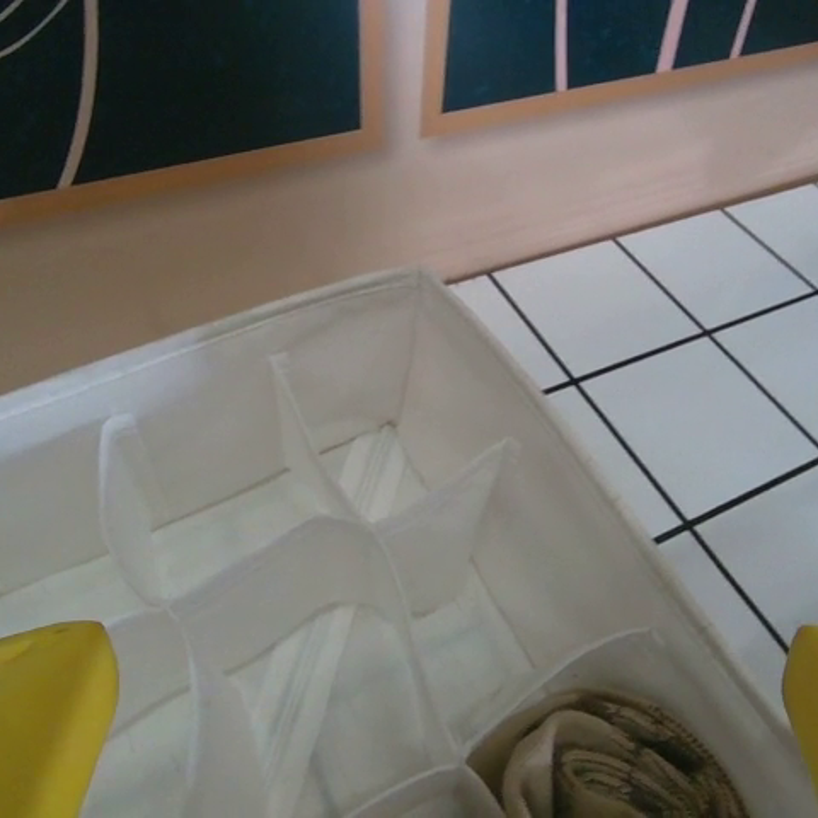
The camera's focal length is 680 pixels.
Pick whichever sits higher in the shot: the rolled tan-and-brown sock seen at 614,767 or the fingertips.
The fingertips.
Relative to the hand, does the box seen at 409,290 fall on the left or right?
Left.
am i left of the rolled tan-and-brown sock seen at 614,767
Yep.
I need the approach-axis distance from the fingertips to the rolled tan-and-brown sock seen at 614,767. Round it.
About 5 cm.
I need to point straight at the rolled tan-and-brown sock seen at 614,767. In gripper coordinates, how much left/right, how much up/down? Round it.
4 cm right, 9 cm down.
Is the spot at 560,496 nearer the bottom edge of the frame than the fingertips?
Nope.
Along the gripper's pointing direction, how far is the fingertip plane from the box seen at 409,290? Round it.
About 19 cm.
